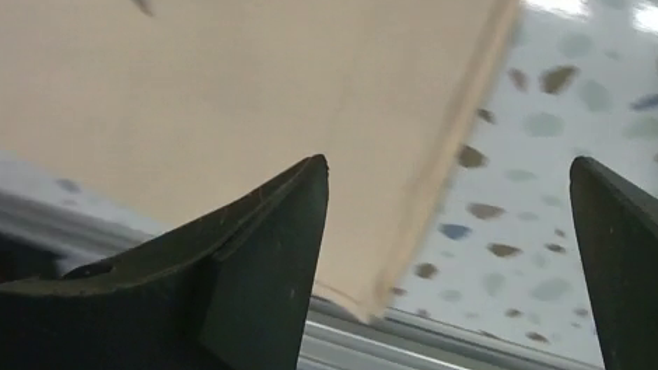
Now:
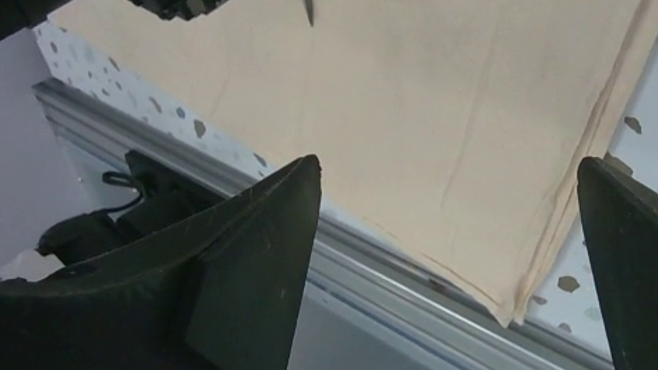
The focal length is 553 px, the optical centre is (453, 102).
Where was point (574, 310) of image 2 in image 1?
[431, 295]
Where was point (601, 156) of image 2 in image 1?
[460, 147]
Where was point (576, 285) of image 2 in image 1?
[433, 270]
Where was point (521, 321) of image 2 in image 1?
[381, 315]
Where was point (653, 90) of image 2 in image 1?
[504, 85]
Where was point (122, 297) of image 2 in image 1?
on the gripper
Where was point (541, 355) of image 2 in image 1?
[399, 345]
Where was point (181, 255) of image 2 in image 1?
on the gripper
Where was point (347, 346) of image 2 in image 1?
out of view
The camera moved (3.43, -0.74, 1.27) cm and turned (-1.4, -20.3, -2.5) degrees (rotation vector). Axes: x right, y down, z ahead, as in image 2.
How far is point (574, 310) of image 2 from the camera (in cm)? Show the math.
Match in image 1: (431, 295)
Lens distortion: small
Corrected for the turn = (431, 295) rotated by (1.4, 20.3, 2.5) degrees = (623, 292)
Shift in x = 623 - 574 = 49 px
Pixels from centre = 623 - 453 = 170 px
Depth = (focal length * move right - pixels from centre * move ahead) / shift = (553 * 3.43 - 170 * 1.27) / 49 = (1896.79 - 215.9) / 49 = 1680.89 / 49 = 34.3 cm
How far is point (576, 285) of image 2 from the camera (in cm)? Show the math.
Match in image 1: (433, 270)
Lens distortion: small
Corrected for the turn = (433, 270) rotated by (1.4, 20.3, 2.5) degrees = (627, 266)
Shift in x = 627 - 576 = 51 px
Pixels from centre = 627 - 453 = 174 px
Depth = (focal length * move right - pixels from centre * move ahead) / shift = (553 * 3.43 - 174 * 1.27) / 51 = (1896.79 - 220.98) / 51 = 1675.81 / 51 = 32.9 cm
